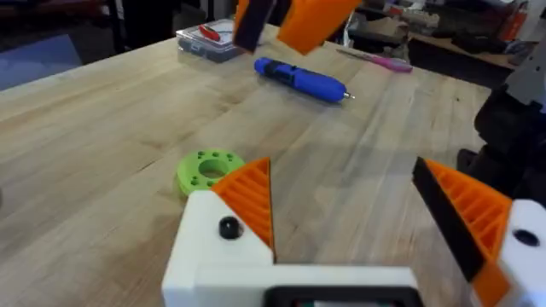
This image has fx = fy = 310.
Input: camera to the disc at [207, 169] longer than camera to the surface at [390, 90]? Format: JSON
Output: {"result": false}
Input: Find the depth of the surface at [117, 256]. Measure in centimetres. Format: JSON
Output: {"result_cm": 30.7}
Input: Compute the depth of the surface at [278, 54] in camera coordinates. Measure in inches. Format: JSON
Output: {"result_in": 32.1}
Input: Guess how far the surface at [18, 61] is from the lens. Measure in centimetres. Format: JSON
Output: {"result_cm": 129.8}
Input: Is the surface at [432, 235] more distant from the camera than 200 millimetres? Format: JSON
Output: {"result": true}
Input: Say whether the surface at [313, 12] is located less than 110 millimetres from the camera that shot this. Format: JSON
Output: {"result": false}
